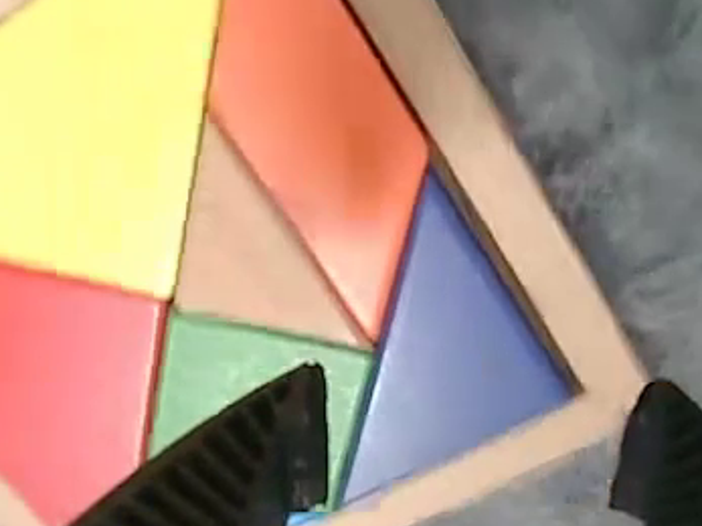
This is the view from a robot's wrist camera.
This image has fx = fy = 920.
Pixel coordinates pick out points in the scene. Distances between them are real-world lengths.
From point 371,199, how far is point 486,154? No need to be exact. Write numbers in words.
one inch

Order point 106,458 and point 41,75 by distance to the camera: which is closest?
point 41,75

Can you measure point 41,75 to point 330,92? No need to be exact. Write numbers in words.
two inches

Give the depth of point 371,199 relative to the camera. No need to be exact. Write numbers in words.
seven inches

